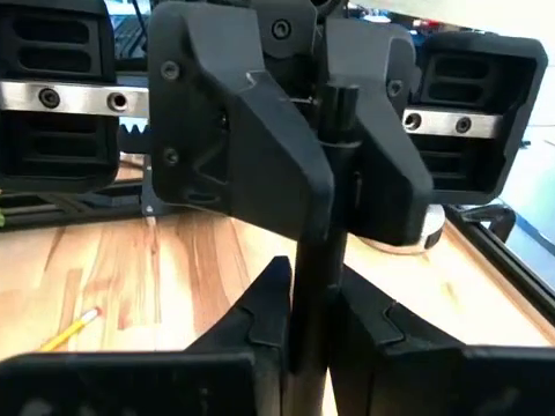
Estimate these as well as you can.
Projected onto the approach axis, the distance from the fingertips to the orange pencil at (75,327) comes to 211 mm.
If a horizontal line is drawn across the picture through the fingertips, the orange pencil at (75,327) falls below it.
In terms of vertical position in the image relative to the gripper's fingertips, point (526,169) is further up.
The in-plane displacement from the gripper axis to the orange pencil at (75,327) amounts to 204 mm left and 184 mm down.
